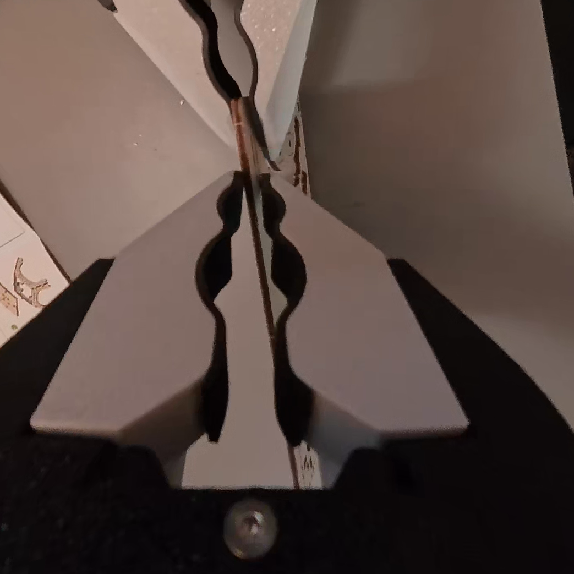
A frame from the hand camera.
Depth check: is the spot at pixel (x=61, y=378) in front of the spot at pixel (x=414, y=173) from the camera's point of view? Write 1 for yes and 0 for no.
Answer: 1
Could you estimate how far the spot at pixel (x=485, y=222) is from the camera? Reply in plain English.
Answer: The distance from the camera to the spot at pixel (x=485, y=222) is 0.235 m.
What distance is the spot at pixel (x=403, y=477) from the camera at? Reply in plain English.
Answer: Seen from the camera, the spot at pixel (x=403, y=477) lies at a depth of 0.066 m.
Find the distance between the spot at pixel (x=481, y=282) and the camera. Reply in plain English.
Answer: The z-distance from the camera to the spot at pixel (x=481, y=282) is 0.250 m.
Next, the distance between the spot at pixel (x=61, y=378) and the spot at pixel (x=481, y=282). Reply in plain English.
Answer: The direct distance between the spot at pixel (x=61, y=378) and the spot at pixel (x=481, y=282) works out to 0.228 m.
